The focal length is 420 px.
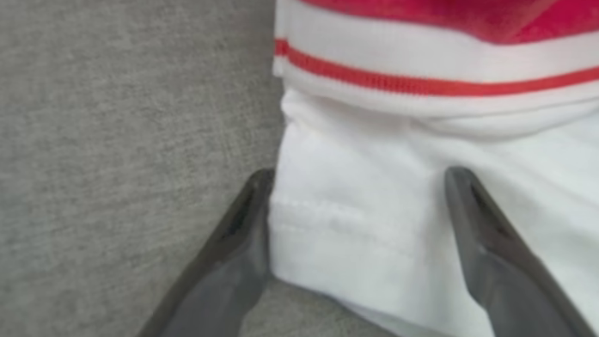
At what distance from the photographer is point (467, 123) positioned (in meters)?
0.10

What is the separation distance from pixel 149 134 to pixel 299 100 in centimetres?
3.7

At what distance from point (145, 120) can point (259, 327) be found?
5.5 centimetres

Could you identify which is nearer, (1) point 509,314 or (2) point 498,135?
(1) point 509,314

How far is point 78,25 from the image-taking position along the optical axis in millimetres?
114

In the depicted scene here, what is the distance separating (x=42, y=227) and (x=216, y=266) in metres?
0.04

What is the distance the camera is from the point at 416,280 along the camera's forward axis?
99 mm

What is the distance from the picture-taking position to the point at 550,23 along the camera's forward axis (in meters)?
0.10

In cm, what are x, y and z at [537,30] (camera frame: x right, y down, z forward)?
(5.8, -3.4, 9.5)

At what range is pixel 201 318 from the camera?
0.236ft

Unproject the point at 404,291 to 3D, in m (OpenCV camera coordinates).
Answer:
(0.025, 0.029, 0.099)

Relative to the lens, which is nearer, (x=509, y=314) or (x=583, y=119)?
(x=509, y=314)

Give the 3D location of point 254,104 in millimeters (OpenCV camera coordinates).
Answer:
(-11, -17, 112)

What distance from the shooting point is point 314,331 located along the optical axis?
98mm

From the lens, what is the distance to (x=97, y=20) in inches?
4.54

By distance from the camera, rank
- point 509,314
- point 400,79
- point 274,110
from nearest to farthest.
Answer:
point 509,314
point 400,79
point 274,110

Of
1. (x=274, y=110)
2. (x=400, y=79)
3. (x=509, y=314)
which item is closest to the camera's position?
(x=509, y=314)

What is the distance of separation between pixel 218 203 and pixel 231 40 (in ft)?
0.15

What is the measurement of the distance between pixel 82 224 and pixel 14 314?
2.1 centimetres

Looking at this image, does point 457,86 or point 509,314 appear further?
point 457,86

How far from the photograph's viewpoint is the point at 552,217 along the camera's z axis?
0.10m

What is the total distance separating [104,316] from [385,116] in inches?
2.93

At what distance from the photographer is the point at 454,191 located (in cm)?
9.4
